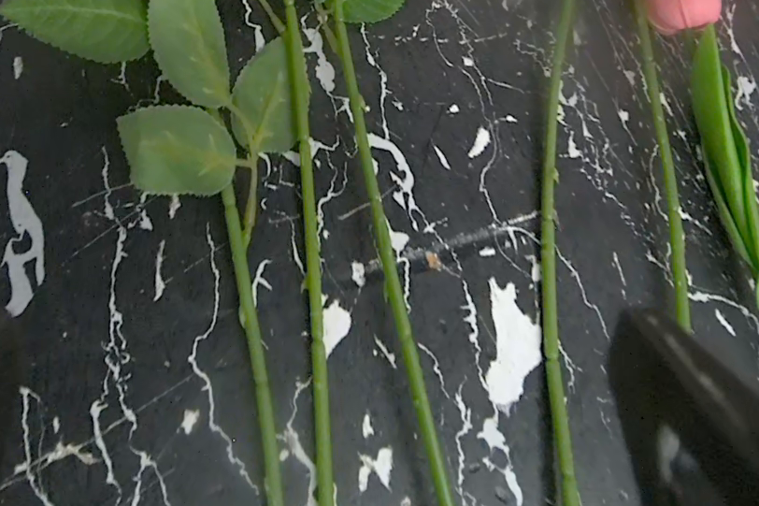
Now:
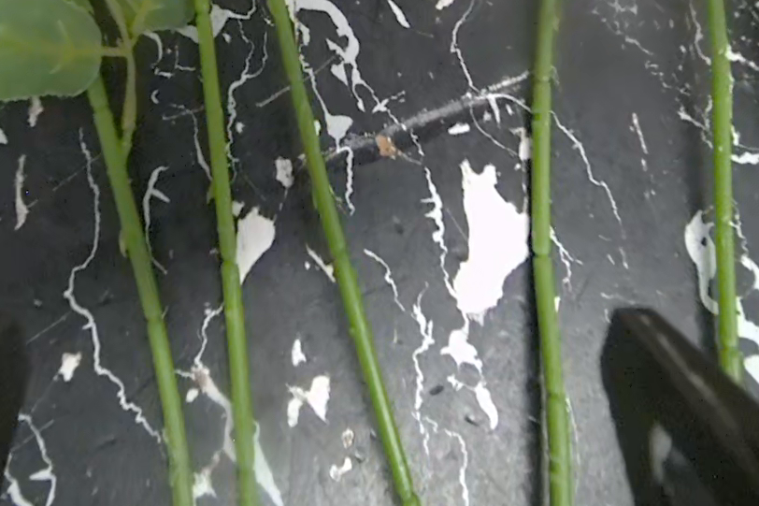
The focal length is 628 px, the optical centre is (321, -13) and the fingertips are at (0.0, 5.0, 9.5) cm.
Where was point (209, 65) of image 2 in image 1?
[308, 181]
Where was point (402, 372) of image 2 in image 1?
[448, 451]
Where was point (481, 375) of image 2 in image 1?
[509, 459]
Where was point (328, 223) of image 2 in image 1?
[398, 316]
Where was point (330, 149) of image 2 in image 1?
[395, 258]
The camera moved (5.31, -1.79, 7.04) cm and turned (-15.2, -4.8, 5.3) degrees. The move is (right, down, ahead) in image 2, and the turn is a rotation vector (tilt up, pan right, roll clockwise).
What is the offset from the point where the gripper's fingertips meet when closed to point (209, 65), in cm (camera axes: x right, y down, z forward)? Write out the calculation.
Match in image 1: (308, 181)
Lens distortion: small
Corrected for the turn = (308, 181) rotated by (15.2, 4.8, -5.3) degrees = (370, 7)
Parallax in x = 370 - 209 = 161 px
Pixels from centre = 370 - 321 = 49 px
Depth = (focal length · move right - pixels from centre · move ahead) / parallax = (628 · 5.31 - 49 · 7.04) / 161 = (3334.68 - 344.96) / 161 = 2989.72 / 161 = 18.6 cm
Right of the camera ≈ -3.3 cm
Down from the camera ≈ 2.1 cm
Offset = (right, down, depth) - fingertips = (-3.3, 2.1, 18.6) - (0.0, 5.0, 9.5) = (-3.3, -2.9, 9.1) cm
Would the fingertips close on that exact spot? no
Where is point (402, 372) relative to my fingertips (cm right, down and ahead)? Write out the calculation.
Match in image 1: (448, 451)
Lens distortion: small
Corrected for the turn = (448, 451) rotated by (15.2, 4.8, -5.3) degrees = (513, 224)
Parallax in y = 224 - 372 = -148 px
Pixels from centre = 224 - (-13) = 237 px
Depth = (focal length · move down - pixels from centre · move ahead) / parallax = (628 · (-1.79) - 237 · 7.04) / (-148) = (-1124.12 - 1668.48) / (-148) = -2792.6 / (-148) = 18.9 cm
Right of the camera ≈ 2.4 cm
Down from the camera ≈ 10.9 cm
Offset = (right, down, depth) - fingertips = (2.4, 10.9, 18.9) - (0.0, 5.0, 9.5) = (2.4, 5.9, 9.4) cm
Would the fingertips close on that exact spot? no
